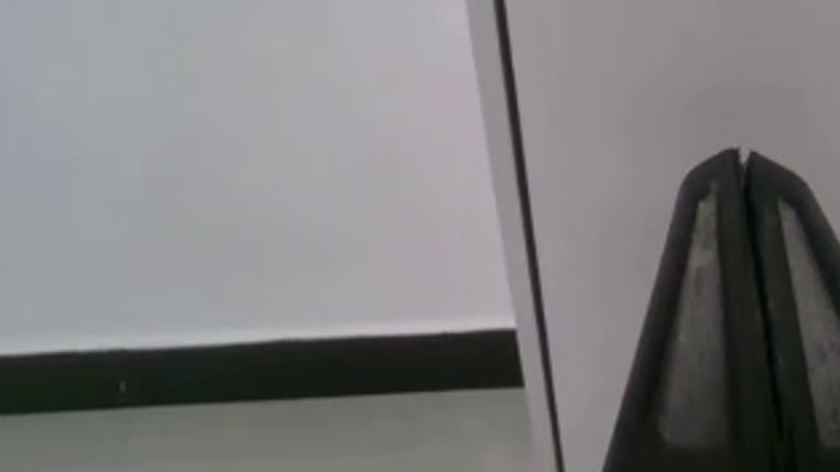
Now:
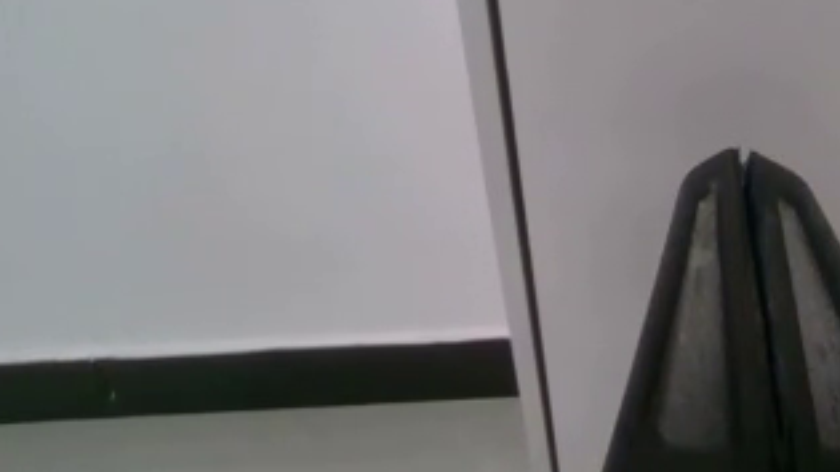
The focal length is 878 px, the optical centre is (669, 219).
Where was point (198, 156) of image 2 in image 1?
[205, 149]
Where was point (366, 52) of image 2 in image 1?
[370, 45]
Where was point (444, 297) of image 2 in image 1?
[446, 288]
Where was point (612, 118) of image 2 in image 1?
[610, 102]
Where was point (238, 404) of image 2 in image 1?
[245, 394]
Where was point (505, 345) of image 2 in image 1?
[510, 335]
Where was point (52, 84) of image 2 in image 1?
[62, 79]
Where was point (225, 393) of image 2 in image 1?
[232, 384]
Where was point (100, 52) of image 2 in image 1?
[109, 47]
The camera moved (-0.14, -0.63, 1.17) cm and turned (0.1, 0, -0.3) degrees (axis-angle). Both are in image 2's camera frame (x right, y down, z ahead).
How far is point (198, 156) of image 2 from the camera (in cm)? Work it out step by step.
Match in image 1: (205, 149)
Lens distortion: small
Without the rotation = (205, 149) rotated by (-0.1, 0, 0.3) degrees = (205, 148)
Parallax in y = 148 − 156 = -8 px, too small to triangulate
Estimated depth ≈ 60.9 cm
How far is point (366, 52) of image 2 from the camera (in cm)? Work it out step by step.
Match in image 1: (370, 45)
Lens distortion: small
Without the rotation = (370, 45) rotated by (-0.1, 0, 0.3) degrees = (371, 45)
Parallax in y = 45 − 52 = -7 px, too small to triangulate
Estimated depth ≈ 56.8 cm
